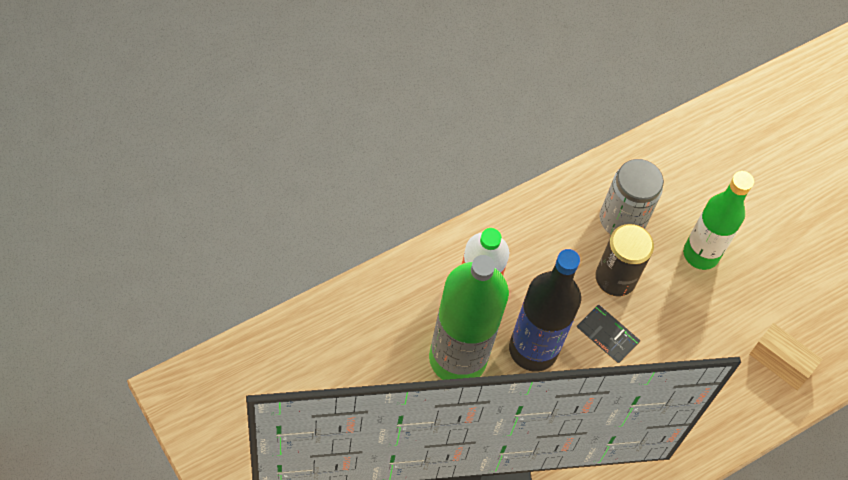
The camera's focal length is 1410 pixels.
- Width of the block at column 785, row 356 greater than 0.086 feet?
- yes
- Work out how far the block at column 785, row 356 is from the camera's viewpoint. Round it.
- 7 feet
